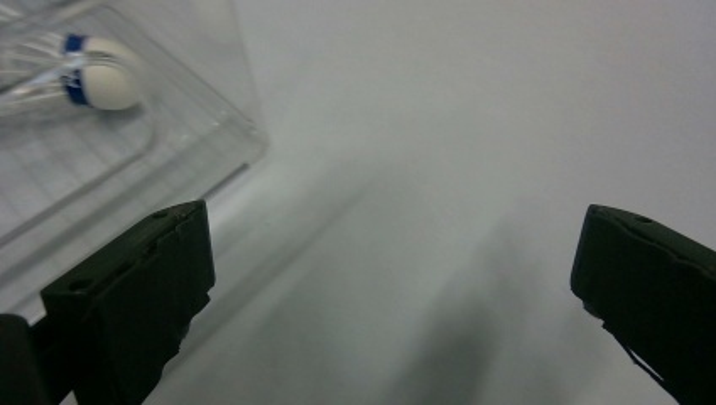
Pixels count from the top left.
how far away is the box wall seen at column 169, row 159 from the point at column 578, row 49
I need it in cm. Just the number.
20.1
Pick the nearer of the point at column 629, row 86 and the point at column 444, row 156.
point at column 444, row 156
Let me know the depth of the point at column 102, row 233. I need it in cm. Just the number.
12.6
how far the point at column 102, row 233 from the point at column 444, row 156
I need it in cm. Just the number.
13.0
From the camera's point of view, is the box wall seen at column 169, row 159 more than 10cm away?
Yes.
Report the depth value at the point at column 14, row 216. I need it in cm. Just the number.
12.7
